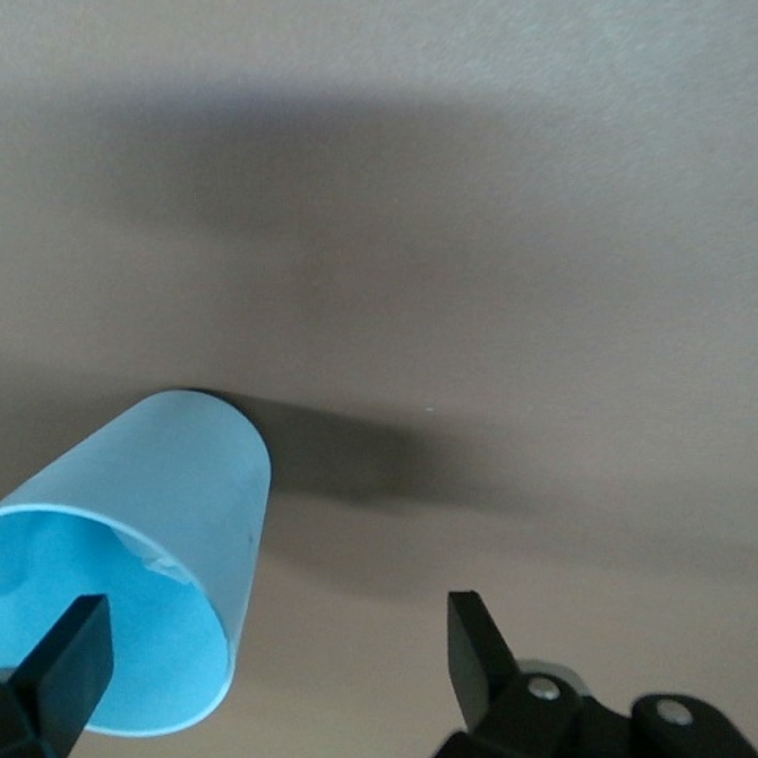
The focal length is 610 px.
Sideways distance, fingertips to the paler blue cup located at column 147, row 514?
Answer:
Left 0.030 meters
